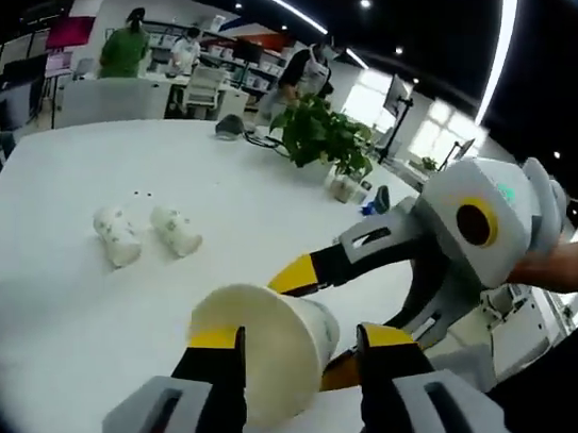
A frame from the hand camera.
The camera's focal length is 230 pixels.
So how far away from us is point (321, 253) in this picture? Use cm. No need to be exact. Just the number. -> 15
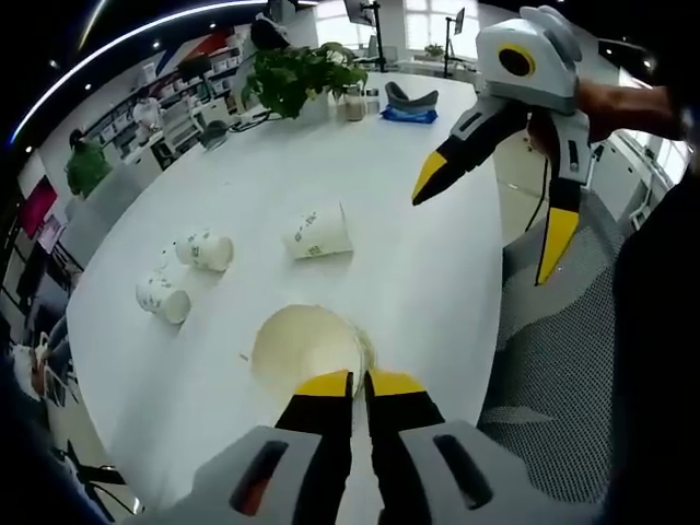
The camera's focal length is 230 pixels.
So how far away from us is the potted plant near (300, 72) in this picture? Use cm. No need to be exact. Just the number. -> 48
